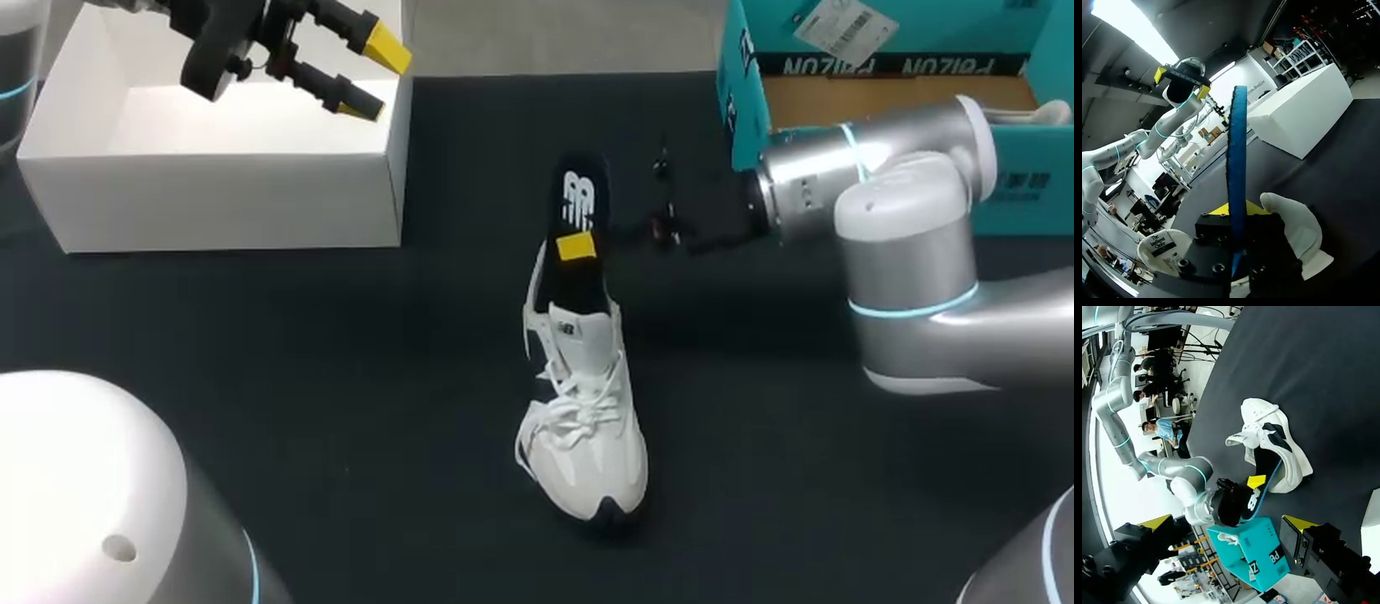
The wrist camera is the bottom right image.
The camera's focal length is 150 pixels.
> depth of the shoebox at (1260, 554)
444 millimetres
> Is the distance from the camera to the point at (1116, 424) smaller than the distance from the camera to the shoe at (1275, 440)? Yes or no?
No
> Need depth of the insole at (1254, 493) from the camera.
324 millimetres
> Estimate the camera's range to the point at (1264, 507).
539 millimetres
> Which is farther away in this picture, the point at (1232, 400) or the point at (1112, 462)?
The point at (1112, 462)
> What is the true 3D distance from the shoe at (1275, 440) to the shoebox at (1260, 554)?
404 millimetres
